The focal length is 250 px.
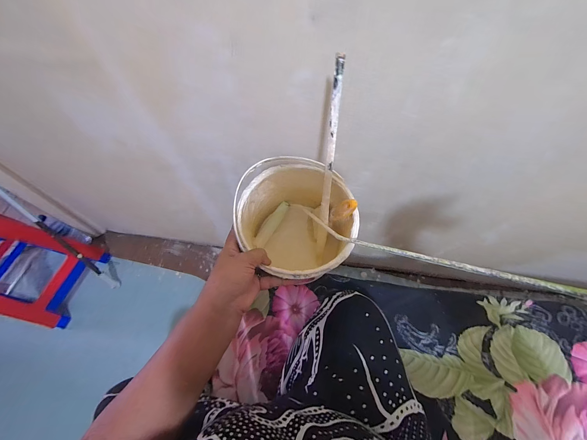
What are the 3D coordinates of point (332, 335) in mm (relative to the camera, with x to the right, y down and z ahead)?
(67, 199, 432)

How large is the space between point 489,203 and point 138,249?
1331 mm

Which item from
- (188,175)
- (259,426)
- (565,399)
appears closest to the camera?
(259,426)

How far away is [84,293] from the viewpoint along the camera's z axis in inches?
40.70

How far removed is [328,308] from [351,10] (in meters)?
0.469

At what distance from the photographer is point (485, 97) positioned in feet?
1.346

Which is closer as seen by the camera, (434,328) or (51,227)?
(434,328)

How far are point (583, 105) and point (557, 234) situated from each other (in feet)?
1.285

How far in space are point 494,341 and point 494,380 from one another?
7.2cm

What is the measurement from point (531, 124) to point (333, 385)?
55.6 cm

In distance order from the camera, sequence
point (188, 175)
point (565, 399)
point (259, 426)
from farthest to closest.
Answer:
1. point (188, 175)
2. point (565, 399)
3. point (259, 426)

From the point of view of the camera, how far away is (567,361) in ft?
1.575

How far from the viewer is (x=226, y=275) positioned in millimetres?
296

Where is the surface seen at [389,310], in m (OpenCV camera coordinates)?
(0.215, 0.202, 0.559)

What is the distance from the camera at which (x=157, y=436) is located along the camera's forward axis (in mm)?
263

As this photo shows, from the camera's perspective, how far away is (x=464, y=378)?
0.476 meters

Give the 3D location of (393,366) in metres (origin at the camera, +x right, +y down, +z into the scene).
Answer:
(0.164, 0.240, 0.409)

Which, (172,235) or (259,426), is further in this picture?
(172,235)

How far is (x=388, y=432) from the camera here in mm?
358

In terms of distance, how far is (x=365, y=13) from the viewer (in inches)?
12.93

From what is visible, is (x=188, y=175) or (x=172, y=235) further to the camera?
(x=172, y=235)

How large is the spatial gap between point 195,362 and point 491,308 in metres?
0.607

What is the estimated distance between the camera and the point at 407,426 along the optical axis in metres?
0.373
